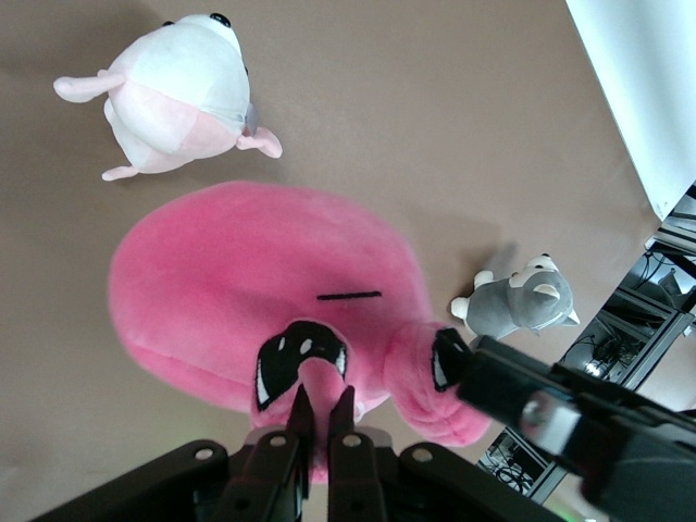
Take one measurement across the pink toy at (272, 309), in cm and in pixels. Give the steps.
True size ≈ 15.7 cm
Edges: (110, 292), (455, 330)
Size in the image = √((455 - 110)² + (330 - 292)²) = 347 px
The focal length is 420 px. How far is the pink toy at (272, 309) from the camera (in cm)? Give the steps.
Distance = focal length · true size / size in the image = 420 · 15.7 / 347 = 19.0 cm
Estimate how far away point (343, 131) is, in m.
0.550
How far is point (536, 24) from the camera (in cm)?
62.6
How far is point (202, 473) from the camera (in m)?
0.105
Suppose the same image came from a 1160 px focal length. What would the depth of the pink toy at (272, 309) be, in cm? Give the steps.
Distance = focal length · true size / size in the image = 1160 · 15.7 / 347 = 52.5 cm
